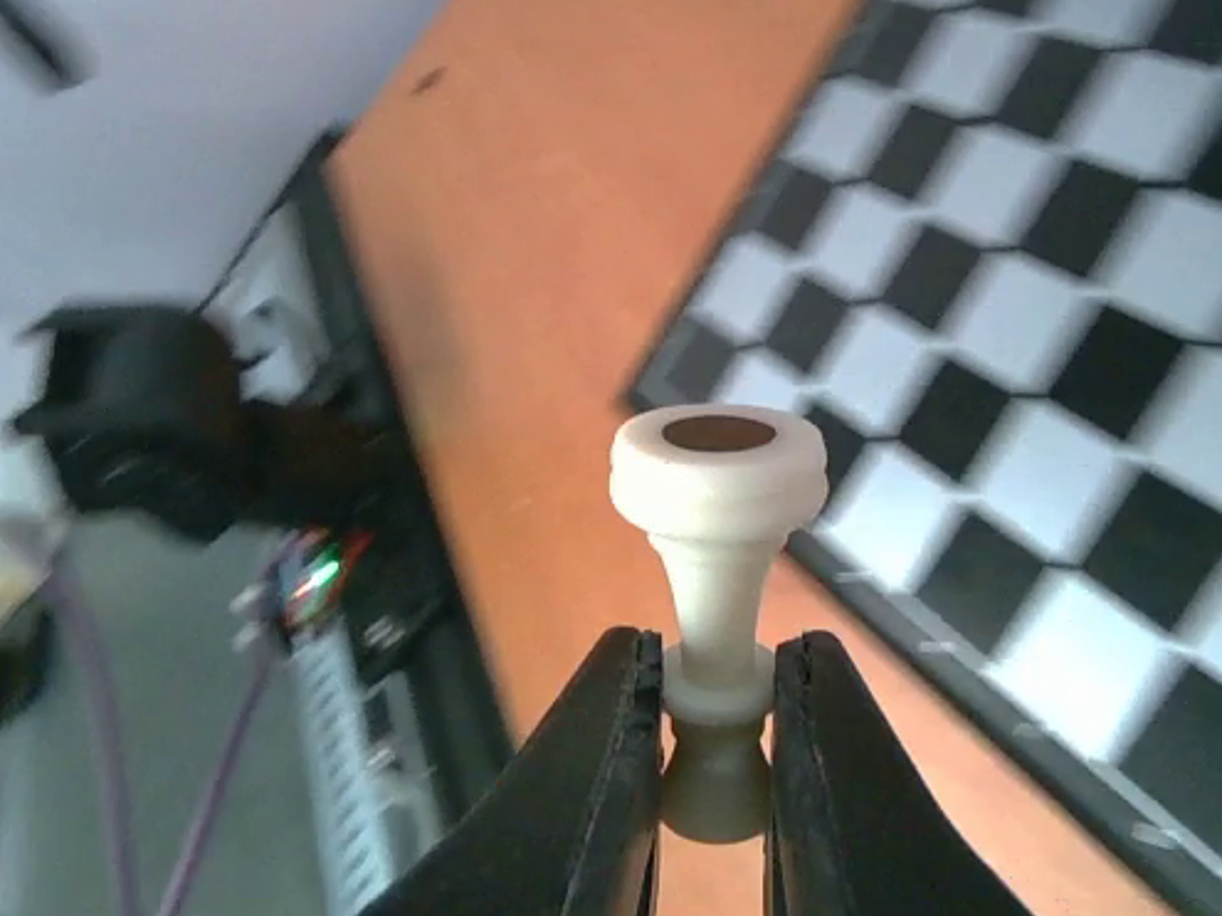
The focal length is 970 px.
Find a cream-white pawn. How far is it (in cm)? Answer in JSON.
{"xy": [717, 480], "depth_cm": 7.7}
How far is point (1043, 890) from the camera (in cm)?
22.8
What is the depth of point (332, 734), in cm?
43.8
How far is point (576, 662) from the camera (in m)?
0.35
